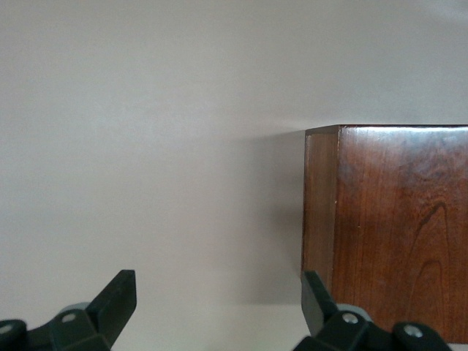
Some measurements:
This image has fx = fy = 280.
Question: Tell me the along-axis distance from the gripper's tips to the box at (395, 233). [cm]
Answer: 25.9 cm

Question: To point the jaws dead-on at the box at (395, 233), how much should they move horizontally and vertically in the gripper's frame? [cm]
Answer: right by 25.0 cm and down by 4.4 cm

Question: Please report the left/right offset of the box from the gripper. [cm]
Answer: right by 25.0 cm

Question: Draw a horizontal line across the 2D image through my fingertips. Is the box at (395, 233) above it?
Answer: yes

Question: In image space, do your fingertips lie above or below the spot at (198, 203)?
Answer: below

